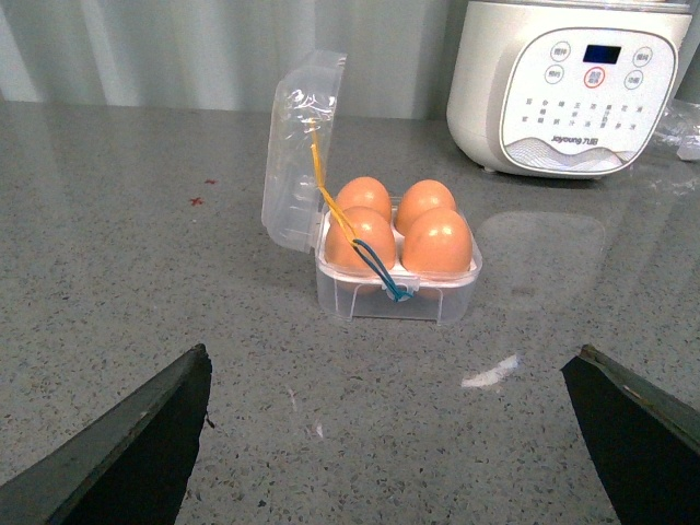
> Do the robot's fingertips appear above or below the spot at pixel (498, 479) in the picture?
above
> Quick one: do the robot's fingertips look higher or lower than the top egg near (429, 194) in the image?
lower
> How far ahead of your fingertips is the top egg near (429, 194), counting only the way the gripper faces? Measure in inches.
8 in
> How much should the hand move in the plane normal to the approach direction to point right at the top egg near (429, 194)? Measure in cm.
right: 4 cm, then down: 3 cm
